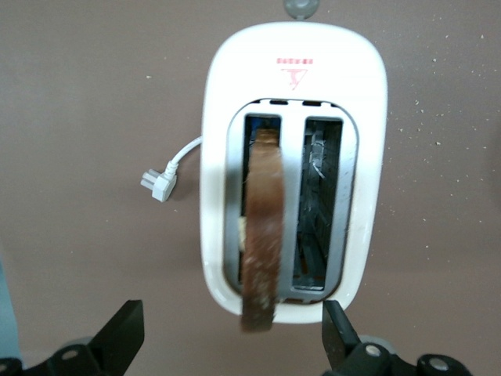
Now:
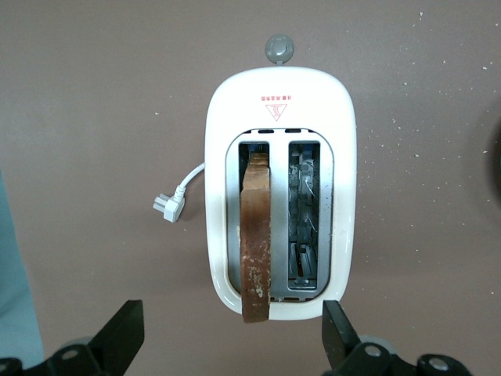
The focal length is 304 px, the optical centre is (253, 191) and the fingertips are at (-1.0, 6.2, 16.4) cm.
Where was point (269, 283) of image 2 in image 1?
[276, 292]
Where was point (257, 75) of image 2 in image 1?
[273, 30]
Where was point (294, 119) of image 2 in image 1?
[315, 89]
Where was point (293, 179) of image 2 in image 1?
[302, 162]
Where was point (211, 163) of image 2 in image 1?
[210, 137]
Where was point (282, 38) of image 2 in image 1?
out of view
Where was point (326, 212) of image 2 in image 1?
[343, 204]
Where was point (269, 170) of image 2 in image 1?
[280, 150]
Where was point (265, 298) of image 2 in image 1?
[270, 309]
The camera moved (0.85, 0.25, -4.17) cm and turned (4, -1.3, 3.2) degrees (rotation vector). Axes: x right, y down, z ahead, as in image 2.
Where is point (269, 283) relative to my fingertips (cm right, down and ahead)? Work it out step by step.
Same point in image 1: (276, 292)
Lens distortion: small
Without the rotation = (276, 292) rotated by (-4, 1.3, -3.2) degrees = (290, 315)
Shift in y = 315 - 283 = 32 px
Pixels from centre = 315 - 191 = 124 px
Depth = (focal length * move down - pixels from centre * move ahead) / shift = (304 * 0.25 - 124 * (-4.17)) / 32 = (76 - (-517.08)) / 32 = 593.08 / 32 = 18.5 cm
Right of the camera = (x - centre x) * depth / focal length = (269 - 253) * 18.5 / 304 = 1.0 cm
Down from the camera = (y - centre y) * depth / focal length = (283 - 191) * 18.5 / 304 = 5.6 cm
Offset = (right, down, depth) - fingertips = (1.0, 5.6, 18.5) - (-1.0, 6.2, 16.4) = (2.0, -0.6, 2.1) cm
Between the fingers? no
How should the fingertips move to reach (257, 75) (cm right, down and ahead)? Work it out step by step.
Same point in image 1: (273, 30)
Lens distortion: small
Without the rotation = (273, 30) rotated by (-4, 1.3, -3.2) degrees = (271, 55)
Shift in y = 55 - 75 = -20 px
Pixels from centre = 55 - 191 = -136 px
Depth = (focal length * move down - pixels from centre * move ahead) / shift = (304 * 0.25 - (-136) * (-4.17)) / (-20) = (76 - 567.12) / (-20) = -491.12 / (-20) = 24.6 cm
Right of the camera = (x - centre x) * depth / focal length = (257 - 253) * 24.6 / 304 = 0.3 cm
Down from the camera = (y - centre y) * depth / focal length = (75 - 191) * 24.6 / 304 = -9.4 cm
Offset = (right, down, depth) - fingertips = (0.3, -9.4, 24.6) - (-1.0, 6.2, 16.4) = (1.3, -15.6, 8.2) cm
Between the fingers? no
